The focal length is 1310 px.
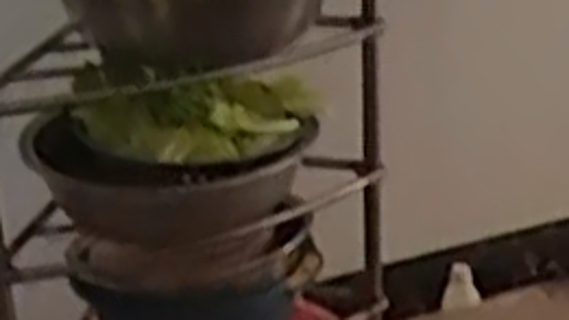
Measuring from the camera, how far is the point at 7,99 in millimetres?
1375

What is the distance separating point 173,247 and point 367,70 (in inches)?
12.87

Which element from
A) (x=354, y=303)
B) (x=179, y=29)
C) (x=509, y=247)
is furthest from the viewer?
(x=509, y=247)

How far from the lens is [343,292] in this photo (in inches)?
64.37

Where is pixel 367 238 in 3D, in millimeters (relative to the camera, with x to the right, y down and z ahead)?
(103, 98, 1648)

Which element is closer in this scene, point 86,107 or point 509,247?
point 86,107

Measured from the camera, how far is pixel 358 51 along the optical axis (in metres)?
1.510

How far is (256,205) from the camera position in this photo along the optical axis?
143.6 centimetres

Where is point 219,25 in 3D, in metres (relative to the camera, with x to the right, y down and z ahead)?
(-0.067, -0.139, 1.338)

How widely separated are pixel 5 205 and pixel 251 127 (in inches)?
11.17

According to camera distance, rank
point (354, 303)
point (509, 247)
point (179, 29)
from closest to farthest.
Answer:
point (179, 29) → point (354, 303) → point (509, 247)

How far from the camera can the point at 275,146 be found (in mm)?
1448

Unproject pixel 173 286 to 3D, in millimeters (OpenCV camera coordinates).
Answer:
(-117, 133, 1382)

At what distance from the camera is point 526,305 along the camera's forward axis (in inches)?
80.08

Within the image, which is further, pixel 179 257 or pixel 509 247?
pixel 509 247

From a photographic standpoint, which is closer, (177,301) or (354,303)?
(177,301)

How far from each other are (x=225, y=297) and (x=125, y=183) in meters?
0.167

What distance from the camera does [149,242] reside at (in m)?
1.382

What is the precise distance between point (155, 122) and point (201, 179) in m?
0.080

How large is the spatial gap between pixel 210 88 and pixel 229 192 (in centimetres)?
12.1

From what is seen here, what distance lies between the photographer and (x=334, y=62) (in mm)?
1503

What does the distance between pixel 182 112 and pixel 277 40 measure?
0.438 ft

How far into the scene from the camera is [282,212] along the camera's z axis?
1482mm
